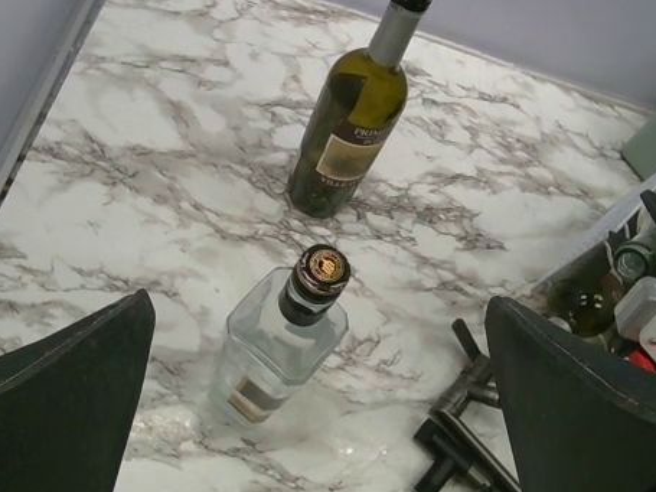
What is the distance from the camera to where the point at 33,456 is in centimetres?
9.5

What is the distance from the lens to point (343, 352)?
1.892 feet

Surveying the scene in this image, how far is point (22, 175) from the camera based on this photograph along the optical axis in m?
0.568

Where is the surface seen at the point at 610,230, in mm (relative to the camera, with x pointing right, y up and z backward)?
(296, 17, -579)

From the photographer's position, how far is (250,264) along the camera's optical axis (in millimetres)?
592

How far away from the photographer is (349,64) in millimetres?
477

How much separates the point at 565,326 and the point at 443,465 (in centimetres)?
20.1

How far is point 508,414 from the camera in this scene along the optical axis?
0.428 feet

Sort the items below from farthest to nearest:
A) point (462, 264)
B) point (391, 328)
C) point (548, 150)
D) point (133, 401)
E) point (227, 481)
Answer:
point (548, 150) → point (462, 264) → point (391, 328) → point (227, 481) → point (133, 401)

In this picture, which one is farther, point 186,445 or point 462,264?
point 462,264

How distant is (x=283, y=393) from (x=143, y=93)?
1.401ft

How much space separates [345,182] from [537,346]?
470 millimetres

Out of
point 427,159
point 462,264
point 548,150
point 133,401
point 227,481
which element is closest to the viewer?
point 133,401

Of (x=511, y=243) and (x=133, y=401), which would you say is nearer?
(x=133, y=401)

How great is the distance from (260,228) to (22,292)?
23.3 centimetres

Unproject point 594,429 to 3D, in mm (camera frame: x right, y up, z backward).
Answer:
(41, -28, -86)

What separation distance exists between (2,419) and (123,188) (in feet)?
1.765

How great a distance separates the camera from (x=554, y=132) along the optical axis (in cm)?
81.8

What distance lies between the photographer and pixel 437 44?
835 millimetres

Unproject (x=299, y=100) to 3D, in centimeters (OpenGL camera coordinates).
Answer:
(-3.6, 18.3, -70.9)

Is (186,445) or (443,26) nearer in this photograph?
(186,445)

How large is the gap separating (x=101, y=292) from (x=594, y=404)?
51.9cm

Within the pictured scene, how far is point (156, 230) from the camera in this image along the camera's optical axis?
58.0cm
